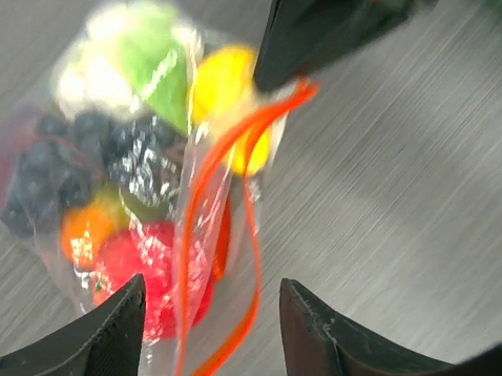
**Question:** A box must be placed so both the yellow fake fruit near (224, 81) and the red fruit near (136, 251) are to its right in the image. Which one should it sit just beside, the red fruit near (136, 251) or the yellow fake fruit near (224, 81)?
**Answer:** the red fruit

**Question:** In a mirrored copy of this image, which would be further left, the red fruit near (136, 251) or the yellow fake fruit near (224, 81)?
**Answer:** the yellow fake fruit

